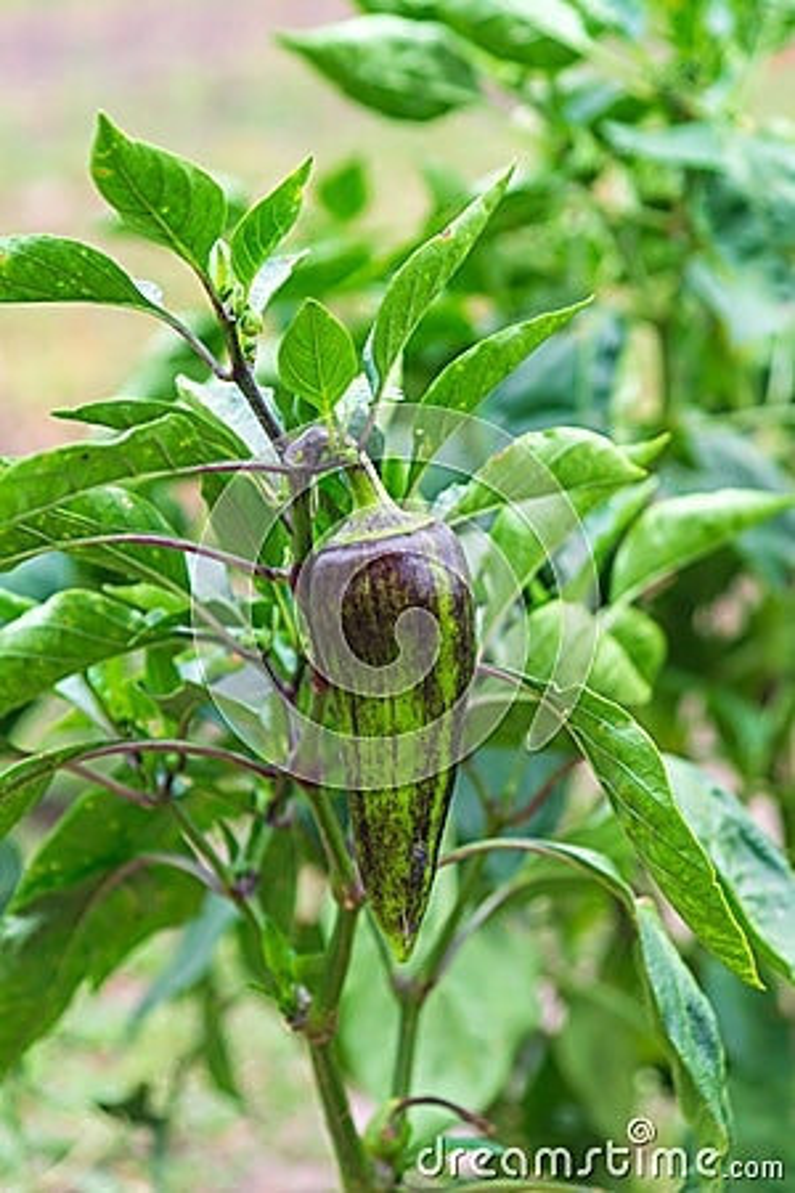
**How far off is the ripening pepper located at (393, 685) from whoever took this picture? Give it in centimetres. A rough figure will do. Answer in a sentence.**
From where the picture was taken, the ripening pepper located at (393, 685) is about 65 centimetres away.

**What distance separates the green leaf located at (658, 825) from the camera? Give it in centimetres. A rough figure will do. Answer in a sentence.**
The depth of the green leaf located at (658, 825) is 68 centimetres.

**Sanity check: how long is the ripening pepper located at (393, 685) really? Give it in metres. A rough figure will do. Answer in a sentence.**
In real life, the ripening pepper located at (393, 685) is about 0.12 metres long.

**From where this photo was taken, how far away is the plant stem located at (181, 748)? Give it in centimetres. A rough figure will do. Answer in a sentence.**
The plant stem located at (181, 748) lies at roughly 75 centimetres from the camera.

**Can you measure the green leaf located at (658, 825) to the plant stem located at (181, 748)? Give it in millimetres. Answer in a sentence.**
In the real scene, the green leaf located at (658, 825) and the plant stem located at (181, 748) are separated by 143 millimetres, point to point.

